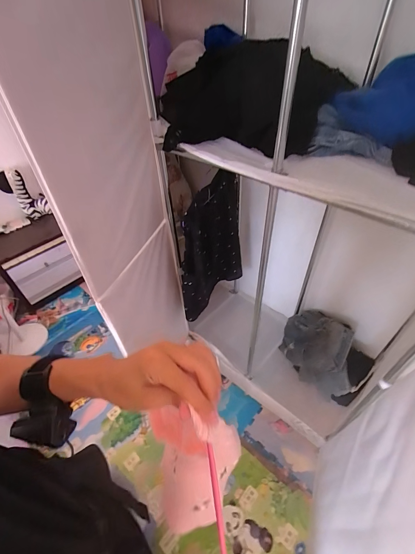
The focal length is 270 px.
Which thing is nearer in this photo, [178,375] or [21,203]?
[178,375]

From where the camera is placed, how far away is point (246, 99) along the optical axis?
0.79m

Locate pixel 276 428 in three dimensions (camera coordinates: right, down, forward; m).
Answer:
(0.319, 0.695, 1.255)

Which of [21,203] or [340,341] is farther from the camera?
[21,203]

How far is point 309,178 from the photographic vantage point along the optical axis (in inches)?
23.04

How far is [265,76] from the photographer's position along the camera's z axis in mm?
750

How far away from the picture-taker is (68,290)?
1858 millimetres

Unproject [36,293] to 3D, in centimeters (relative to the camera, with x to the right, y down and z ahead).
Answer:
(-110.8, 10.9, 176.7)

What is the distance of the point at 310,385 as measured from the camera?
1.21 meters

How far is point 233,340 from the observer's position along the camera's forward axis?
153.3 cm

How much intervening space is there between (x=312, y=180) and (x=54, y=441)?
61.2 centimetres

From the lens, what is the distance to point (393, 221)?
1.564 ft

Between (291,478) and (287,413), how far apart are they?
0.24m

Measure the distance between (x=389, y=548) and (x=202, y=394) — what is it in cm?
54.9

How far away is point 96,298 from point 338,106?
2.662 feet

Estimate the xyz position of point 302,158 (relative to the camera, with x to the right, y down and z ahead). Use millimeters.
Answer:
(223, -277, 641)

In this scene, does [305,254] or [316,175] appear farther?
[305,254]

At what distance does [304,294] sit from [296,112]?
0.85 metres

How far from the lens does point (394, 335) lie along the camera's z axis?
1064 millimetres

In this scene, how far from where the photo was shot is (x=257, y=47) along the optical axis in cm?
70.8

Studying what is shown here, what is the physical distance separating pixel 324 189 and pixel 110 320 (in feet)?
2.14

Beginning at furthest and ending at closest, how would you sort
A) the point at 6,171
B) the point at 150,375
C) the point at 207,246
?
the point at 6,171, the point at 207,246, the point at 150,375

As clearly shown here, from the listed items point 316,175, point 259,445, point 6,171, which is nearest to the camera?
point 316,175
